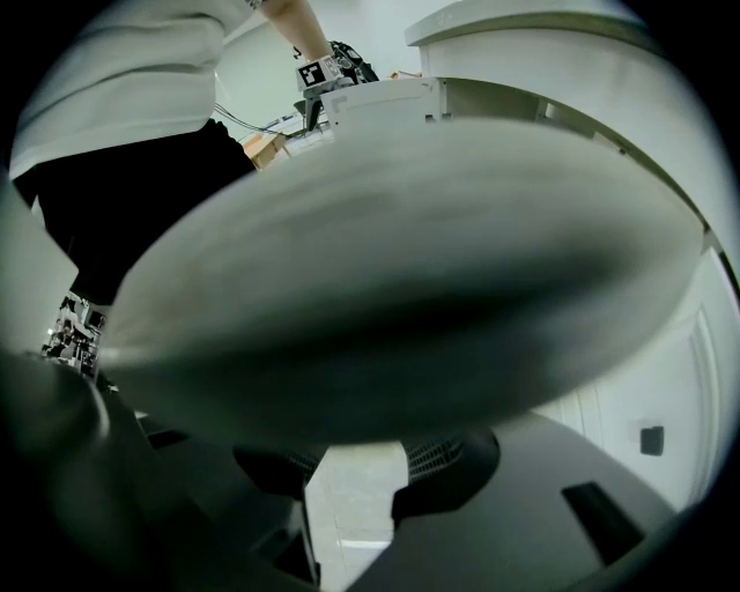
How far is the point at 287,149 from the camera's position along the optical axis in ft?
6.149

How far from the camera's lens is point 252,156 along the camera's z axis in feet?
3.298
